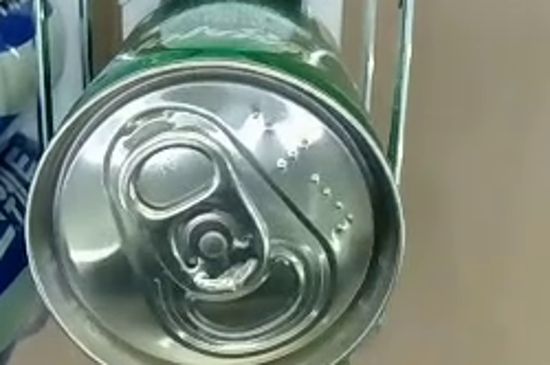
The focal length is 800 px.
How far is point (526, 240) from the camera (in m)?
0.26
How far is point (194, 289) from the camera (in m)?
0.11
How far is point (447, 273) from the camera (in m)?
0.27
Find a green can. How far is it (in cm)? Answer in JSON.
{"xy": [216, 227], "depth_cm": 10.6}
